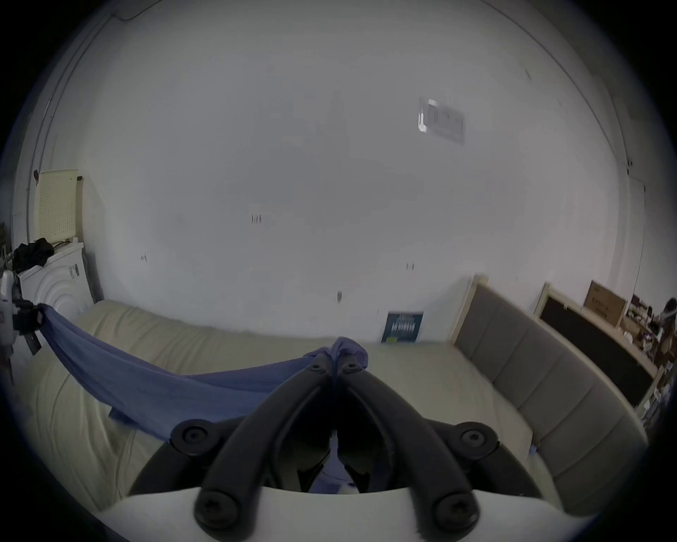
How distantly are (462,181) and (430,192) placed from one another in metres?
0.176

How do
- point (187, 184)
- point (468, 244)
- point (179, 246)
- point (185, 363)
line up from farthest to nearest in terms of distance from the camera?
point (468, 244) > point (179, 246) > point (187, 184) > point (185, 363)

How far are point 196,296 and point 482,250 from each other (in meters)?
1.350

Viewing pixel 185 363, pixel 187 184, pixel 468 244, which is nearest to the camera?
pixel 185 363

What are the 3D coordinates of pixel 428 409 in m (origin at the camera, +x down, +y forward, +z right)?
(0.405, 0.460, 0.265)

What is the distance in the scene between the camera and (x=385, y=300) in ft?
2.759

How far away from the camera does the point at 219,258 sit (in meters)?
0.713

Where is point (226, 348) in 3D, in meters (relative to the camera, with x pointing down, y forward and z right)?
(0.283, 0.626, -0.411)

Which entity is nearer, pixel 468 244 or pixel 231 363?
pixel 231 363

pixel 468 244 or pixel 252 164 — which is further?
pixel 468 244

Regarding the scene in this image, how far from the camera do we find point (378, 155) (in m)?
0.640

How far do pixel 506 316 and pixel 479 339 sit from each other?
157 mm

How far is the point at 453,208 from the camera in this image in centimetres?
72.6

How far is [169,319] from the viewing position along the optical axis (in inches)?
27.44

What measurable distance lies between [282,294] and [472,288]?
0.807 meters

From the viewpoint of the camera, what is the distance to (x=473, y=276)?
0.803m

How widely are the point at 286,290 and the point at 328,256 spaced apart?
0.219 m

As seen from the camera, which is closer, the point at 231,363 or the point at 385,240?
the point at 231,363

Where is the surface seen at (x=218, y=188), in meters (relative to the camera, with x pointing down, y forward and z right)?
(-0.310, 0.624, -0.450)

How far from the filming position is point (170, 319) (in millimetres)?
710

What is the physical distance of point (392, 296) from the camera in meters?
0.837

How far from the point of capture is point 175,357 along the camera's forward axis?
1.652 ft

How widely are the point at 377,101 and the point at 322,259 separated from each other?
2.146ft
